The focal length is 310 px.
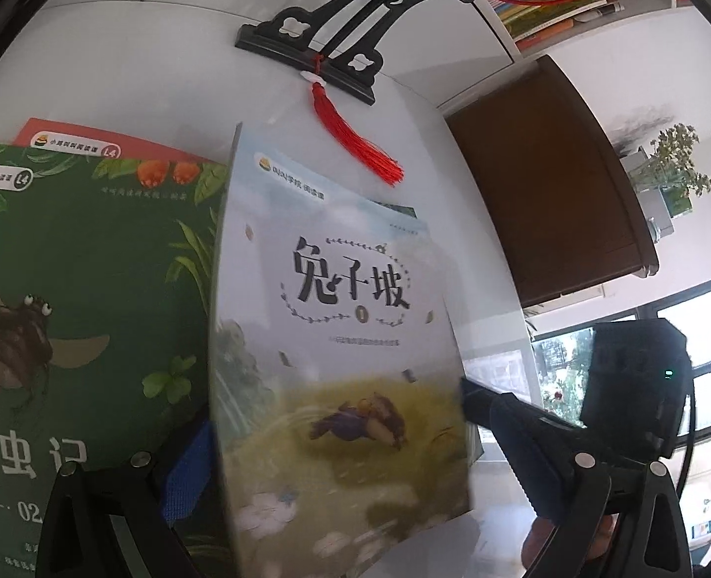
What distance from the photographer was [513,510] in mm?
251

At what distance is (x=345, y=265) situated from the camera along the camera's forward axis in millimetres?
166

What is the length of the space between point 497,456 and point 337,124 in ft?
1.116

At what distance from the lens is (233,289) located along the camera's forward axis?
114mm

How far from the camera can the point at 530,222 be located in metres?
0.405

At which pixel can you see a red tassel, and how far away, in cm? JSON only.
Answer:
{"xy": [356, 136], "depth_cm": 23.3}

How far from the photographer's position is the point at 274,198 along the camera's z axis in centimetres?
13.9

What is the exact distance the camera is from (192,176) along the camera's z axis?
125mm

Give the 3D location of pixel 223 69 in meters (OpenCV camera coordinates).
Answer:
(-0.097, -0.162, 0.164)

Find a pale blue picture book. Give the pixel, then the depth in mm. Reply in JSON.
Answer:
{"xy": [346, 294], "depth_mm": 160}

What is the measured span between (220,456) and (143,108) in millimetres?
179

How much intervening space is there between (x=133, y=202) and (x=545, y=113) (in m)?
0.533

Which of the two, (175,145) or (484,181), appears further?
(484,181)

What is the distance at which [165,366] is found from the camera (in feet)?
0.311

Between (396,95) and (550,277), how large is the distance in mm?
345

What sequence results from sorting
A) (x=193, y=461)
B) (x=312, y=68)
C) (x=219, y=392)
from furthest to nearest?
1. (x=312, y=68)
2. (x=219, y=392)
3. (x=193, y=461)

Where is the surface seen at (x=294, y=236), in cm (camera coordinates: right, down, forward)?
(-3.0, -2.6, 14.5)

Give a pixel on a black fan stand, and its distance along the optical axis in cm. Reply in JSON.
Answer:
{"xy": [316, 62], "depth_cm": 22.1}

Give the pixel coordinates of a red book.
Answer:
(118, 146)

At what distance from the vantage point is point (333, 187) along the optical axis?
0.180 m

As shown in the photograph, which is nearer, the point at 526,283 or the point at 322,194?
the point at 322,194

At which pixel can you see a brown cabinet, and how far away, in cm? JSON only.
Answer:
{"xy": [553, 185], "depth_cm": 37.0}

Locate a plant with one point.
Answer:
(672, 166)
